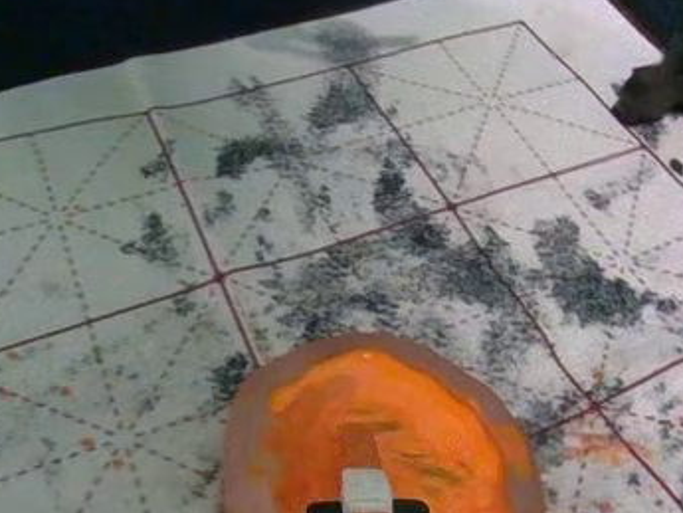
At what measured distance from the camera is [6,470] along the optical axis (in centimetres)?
23.8

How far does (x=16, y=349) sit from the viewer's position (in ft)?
0.871

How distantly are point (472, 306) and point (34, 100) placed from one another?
21.2 cm

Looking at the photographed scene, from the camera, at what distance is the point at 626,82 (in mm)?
348

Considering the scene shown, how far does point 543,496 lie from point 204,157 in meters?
0.191

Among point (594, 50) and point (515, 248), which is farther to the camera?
point (594, 50)

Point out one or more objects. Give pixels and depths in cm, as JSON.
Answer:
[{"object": "block", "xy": [371, 498], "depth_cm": 14.9}]

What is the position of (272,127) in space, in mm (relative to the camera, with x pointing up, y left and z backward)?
(56, 30, -344)

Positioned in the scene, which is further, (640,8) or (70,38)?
(640,8)

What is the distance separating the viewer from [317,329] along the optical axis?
27.7 centimetres

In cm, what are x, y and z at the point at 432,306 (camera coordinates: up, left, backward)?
(-1.8, -3.3, -28.6)

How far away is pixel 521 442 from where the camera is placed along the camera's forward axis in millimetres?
234

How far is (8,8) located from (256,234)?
193 millimetres

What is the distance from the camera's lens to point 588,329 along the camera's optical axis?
281 millimetres

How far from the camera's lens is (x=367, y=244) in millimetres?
303

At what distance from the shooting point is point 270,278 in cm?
28.9

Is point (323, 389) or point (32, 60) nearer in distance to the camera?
point (323, 389)

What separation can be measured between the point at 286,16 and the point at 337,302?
177mm
